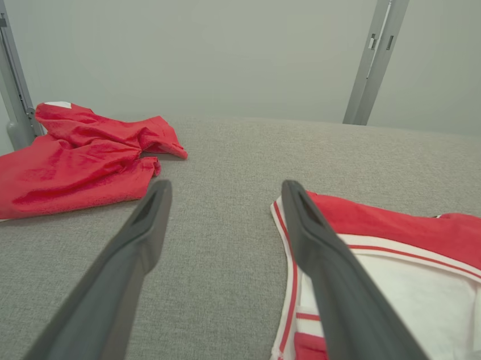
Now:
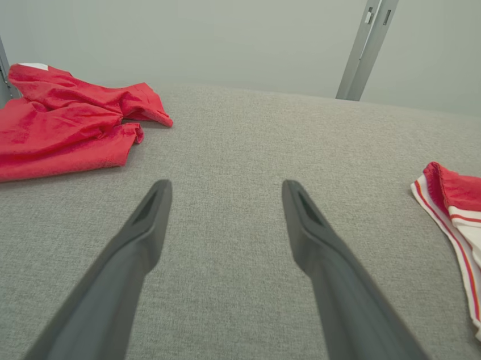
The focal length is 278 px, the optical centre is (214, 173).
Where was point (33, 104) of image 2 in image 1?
[60, 142]
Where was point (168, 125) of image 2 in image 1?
[184, 157]
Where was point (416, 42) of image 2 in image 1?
[420, 65]
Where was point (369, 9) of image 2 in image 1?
[372, 35]
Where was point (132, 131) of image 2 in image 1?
[151, 165]
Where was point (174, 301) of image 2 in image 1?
[194, 331]
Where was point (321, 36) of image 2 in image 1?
[326, 62]
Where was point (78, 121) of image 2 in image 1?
[101, 157]
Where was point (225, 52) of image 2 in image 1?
[233, 80]
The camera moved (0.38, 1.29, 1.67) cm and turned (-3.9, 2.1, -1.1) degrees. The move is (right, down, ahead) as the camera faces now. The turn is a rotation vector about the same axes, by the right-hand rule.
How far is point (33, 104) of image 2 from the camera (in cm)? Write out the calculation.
Same point in image 1: (60, 142)
Lens distortion: small
With the camera's turn undone = (60, 142) rotated by (3.9, -2.1, 1.1) degrees = (46, 119)
Parallax in y = 119 - 104 = 15 px
Pixels from centre = 119 - 173 = -54 px
Depth = (focal length * move down - pixels from centre * move ahead) / parallax = (278 * 1.29 - (-54) * 1.67) / 15 = (358.62 - (-90.18)) / 15 = 448.8 / 15 = 29.9 cm
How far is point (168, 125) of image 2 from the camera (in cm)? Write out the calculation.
Same point in image 1: (184, 157)
Lens distortion: small
With the camera's turn undone = (184, 157) rotated by (3.9, -2.1, 1.1) degrees = (174, 137)
Parallax in y = 137 - 125 = 12 px
Pixels from centre = 137 - 173 = -36 px
Depth = (focal length * move down - pixels from centre * move ahead) / parallax = (278 * 1.29 - (-36) * 1.67) / 12 = (358.62 - (-60.12)) / 12 = 418.74 / 12 = 34.9 cm
